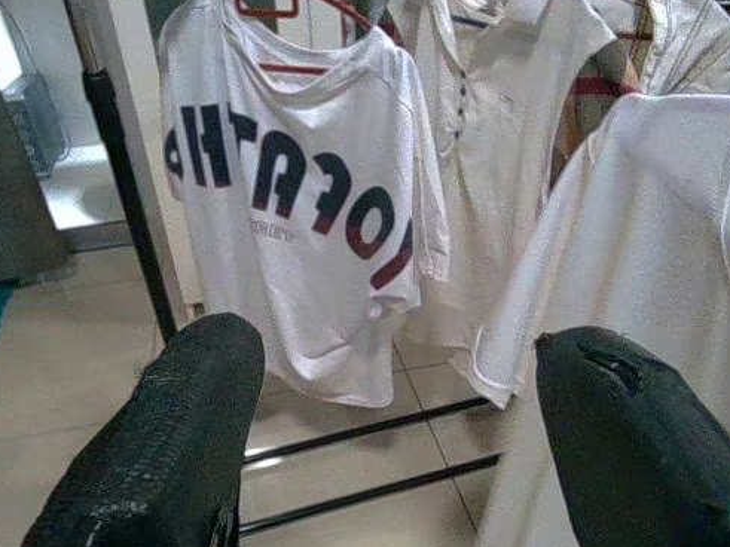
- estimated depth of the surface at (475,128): 78.1 centimetres
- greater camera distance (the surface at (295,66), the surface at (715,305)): the surface at (295,66)
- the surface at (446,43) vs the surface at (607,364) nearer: the surface at (607,364)
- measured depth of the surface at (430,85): 77.2 centimetres
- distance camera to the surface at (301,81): 66.9 centimetres
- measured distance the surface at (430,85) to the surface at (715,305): 51.5 centimetres
